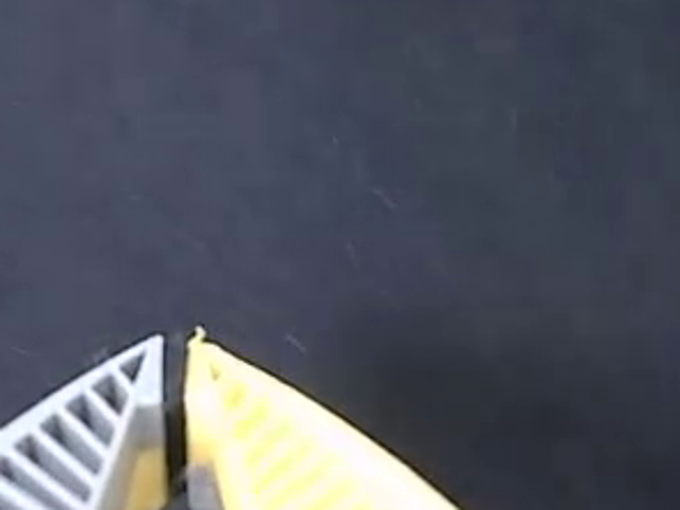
Guess how far the spot at (150, 60) is from the lens. Answer: approximately 6.5in
I'd like the distance from the camera to the spot at (249, 76). Answer: approximately 6.5in
If I'm looking through this camera, how far away is the spot at (453, 5)? Answer: approximately 6.3in
How much distance separates the camera from the spot at (366, 70)? Answer: approximately 6.4in
Now find how far the spot at (453, 5) is from the spot at (531, 28). Answer: approximately 0.5in
Give me the range from the camera to the spot at (60, 70). Answer: approximately 6.6in
